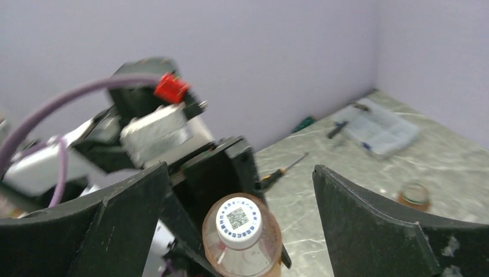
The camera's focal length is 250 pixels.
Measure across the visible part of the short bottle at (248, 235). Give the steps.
True span ≈ 6.3 cm
Endpoints: (202, 235), (281, 235)
Apparent span = 281 - 202 = 79 px
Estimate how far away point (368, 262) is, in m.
0.079
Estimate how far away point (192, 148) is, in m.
0.211
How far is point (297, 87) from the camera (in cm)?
79.3
